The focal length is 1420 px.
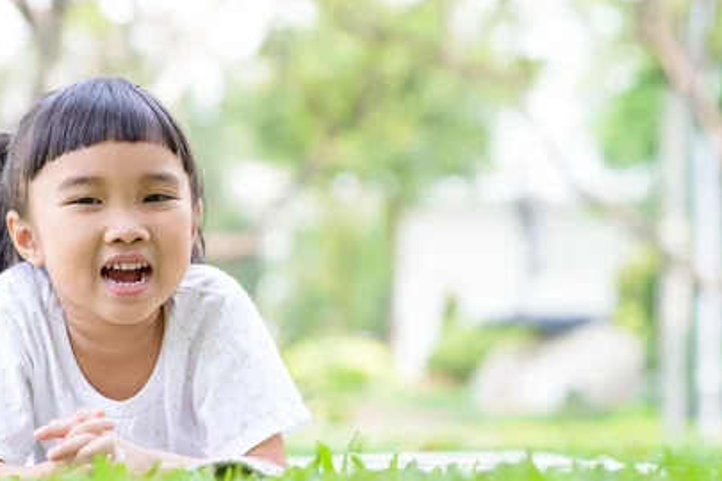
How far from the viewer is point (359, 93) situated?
17113 mm

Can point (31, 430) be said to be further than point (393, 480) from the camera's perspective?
Yes

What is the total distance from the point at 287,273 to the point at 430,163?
1008 cm

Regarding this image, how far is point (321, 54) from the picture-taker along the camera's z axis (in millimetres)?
16988

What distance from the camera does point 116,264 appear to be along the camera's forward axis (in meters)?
3.39

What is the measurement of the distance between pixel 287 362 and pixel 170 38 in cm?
1407

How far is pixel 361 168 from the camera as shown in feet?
69.4

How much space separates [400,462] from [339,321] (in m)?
27.3

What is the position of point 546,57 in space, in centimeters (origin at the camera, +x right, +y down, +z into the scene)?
(185, -183, 1434)

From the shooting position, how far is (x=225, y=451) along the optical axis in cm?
350

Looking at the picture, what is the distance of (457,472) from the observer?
2.56 metres

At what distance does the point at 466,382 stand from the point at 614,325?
328 centimetres

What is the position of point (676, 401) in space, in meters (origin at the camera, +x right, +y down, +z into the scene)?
(3.54, 1.81, 16.13)

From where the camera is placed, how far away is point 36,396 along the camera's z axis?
3586 mm

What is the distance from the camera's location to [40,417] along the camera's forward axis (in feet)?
11.8

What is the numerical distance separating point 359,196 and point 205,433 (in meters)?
27.9

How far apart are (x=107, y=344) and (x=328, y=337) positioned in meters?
24.2

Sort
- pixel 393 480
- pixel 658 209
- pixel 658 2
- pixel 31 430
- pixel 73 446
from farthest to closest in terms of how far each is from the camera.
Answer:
pixel 658 209, pixel 658 2, pixel 31 430, pixel 73 446, pixel 393 480

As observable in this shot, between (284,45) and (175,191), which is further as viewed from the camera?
(284,45)

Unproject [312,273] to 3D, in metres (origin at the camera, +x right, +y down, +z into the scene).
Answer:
(-1.09, 0.75, 32.13)

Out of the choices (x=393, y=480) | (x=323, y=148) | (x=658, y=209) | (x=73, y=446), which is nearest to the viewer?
(x=393, y=480)

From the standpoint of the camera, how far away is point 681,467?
3.08m

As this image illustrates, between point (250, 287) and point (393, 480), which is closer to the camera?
point (393, 480)
